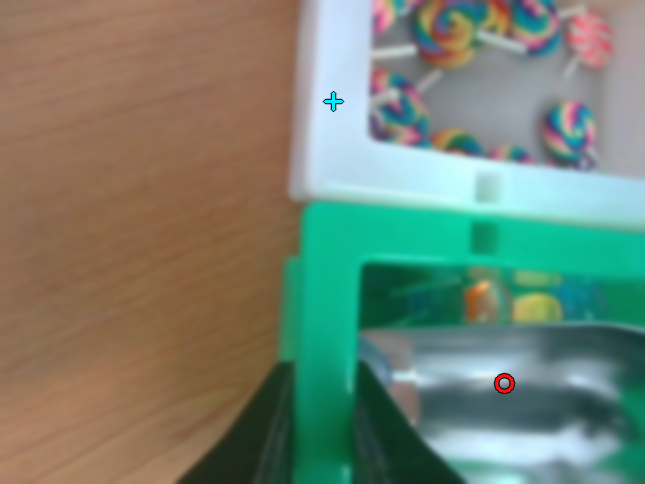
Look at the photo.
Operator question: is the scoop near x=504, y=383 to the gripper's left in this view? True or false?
False
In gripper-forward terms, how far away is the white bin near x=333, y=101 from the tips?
Around 0.3 inches forward.
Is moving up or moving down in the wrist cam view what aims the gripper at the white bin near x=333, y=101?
Move up in the image.
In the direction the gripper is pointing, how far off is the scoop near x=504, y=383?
Roughly 0.9 inches ahead of the tips.
